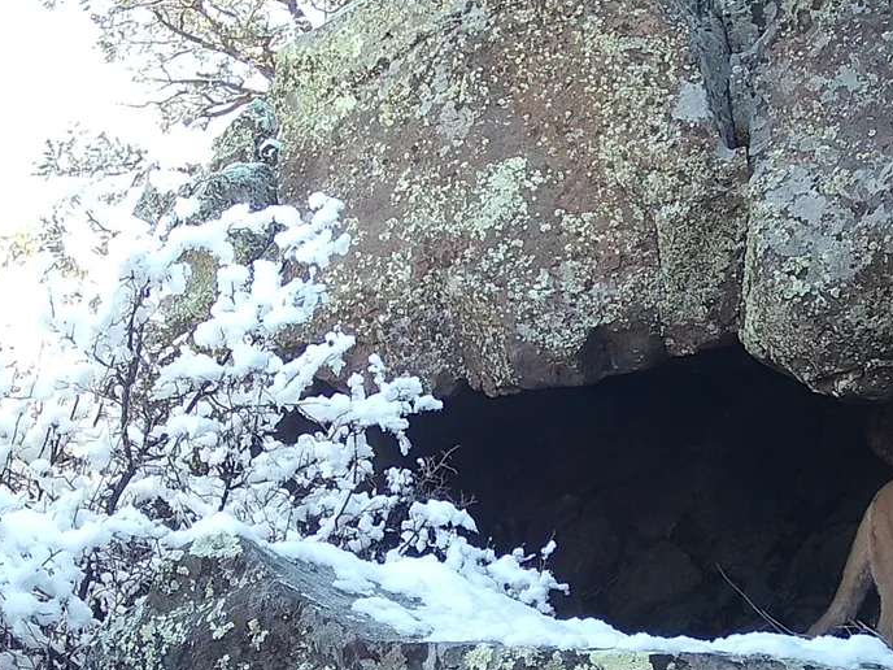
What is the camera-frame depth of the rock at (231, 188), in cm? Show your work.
Edge pixels: (195, 195), (277, 179)
Real span parallel to the image plane: about 37.3 cm
Span in the image = sqrt((277 - 195)^2 + (195 - 179)^2) = 84 px
Focal length: about 1530 px
Distance from the camera = focal length * real span / span in the image = 1530 * 37.3 / 84 = 679.4 cm
